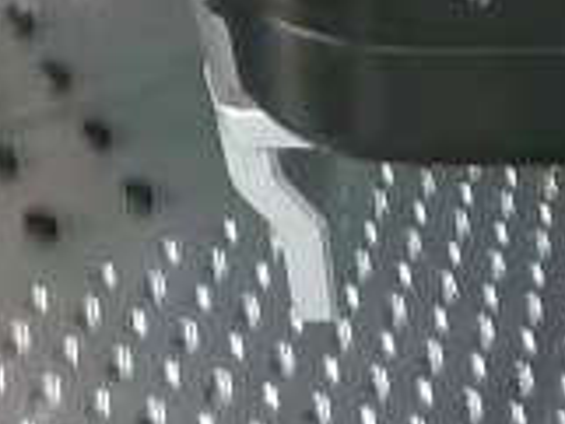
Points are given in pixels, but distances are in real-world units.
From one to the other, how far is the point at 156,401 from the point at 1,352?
0.044 meters

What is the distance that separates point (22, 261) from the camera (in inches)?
12.85

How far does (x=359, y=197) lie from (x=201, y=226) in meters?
0.053

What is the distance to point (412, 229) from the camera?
1.141ft

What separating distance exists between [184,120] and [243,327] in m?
0.087

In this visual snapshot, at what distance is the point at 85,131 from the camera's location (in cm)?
36.3

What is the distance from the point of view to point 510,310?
329 mm

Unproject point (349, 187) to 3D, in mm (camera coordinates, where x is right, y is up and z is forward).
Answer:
(22, 8, 357)

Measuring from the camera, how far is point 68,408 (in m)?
0.296

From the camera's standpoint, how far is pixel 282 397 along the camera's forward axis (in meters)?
0.302

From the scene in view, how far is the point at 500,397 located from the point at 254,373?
7.2 cm

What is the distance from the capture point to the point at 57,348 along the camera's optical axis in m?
0.308

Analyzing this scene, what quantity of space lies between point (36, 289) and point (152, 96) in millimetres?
87

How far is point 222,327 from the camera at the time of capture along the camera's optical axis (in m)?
0.316

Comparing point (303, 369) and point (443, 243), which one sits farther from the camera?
point (443, 243)

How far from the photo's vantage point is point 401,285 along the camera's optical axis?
0.332m

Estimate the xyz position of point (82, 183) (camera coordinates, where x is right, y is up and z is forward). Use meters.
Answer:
(-0.062, 0.009, 0.348)

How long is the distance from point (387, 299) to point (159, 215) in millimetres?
76

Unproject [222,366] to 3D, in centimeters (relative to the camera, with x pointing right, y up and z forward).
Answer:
(-1.7, -4.4, 30.8)

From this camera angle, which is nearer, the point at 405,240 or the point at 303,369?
the point at 303,369
